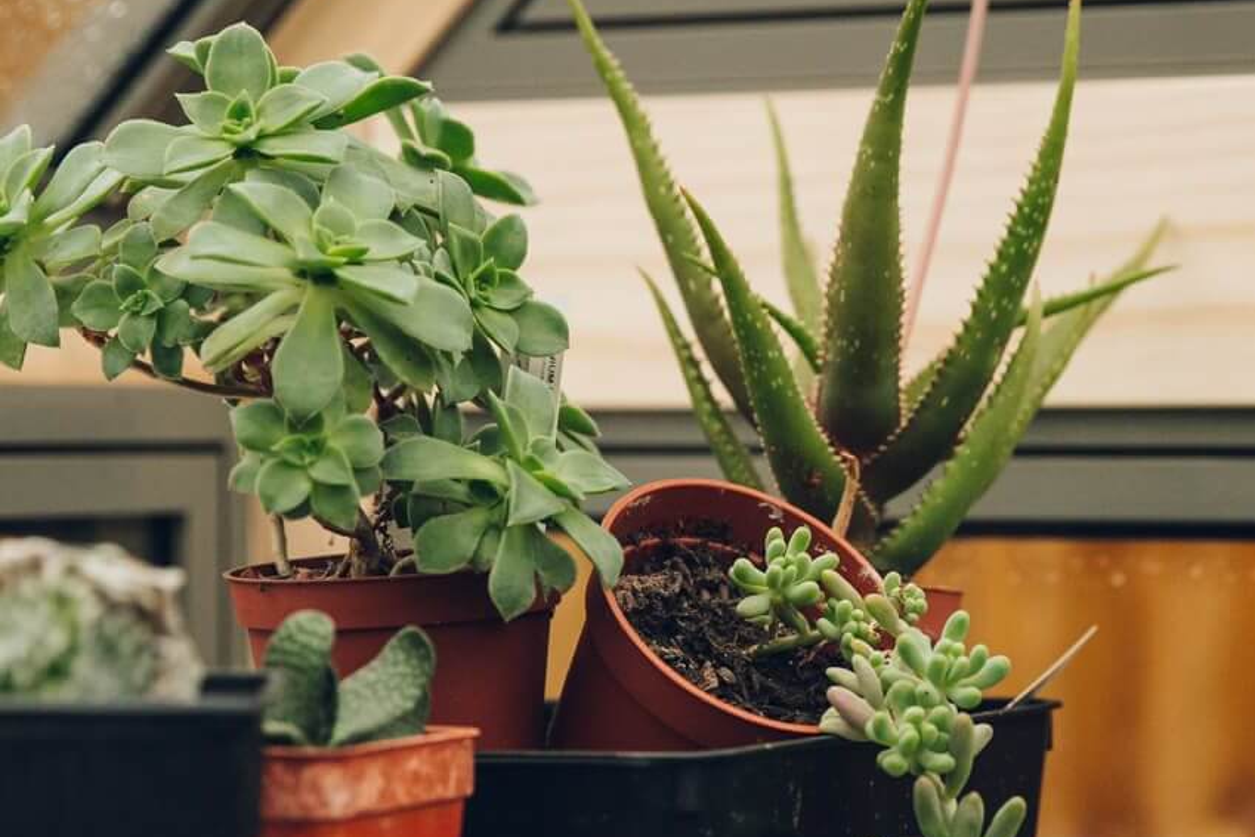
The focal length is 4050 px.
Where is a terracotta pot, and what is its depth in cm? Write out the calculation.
Pixel: (645, 678)
Edge pixels: (609, 750), (751, 488)
Span in the image = sqrt((751 - 609)^2 + (750 - 488)^2) = 298 px
Physical span ≈ 9.1 cm
Depth = focal length * physical span / span in the image = 4050 * 9.1 / 298 = 123.7 cm
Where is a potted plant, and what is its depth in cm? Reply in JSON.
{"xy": [862, 284], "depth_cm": 140.5}
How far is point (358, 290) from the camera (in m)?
1.17
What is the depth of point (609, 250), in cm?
171.9
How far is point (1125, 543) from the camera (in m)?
1.65
